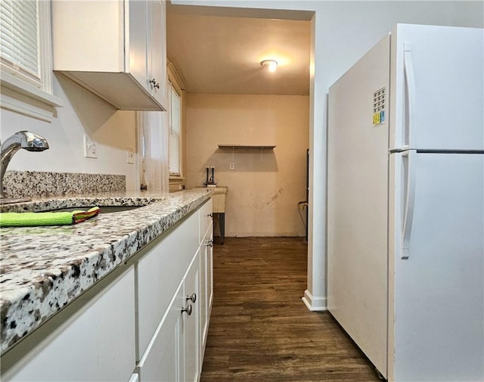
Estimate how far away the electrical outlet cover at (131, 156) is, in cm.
208.6
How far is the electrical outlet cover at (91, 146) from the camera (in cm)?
145.1
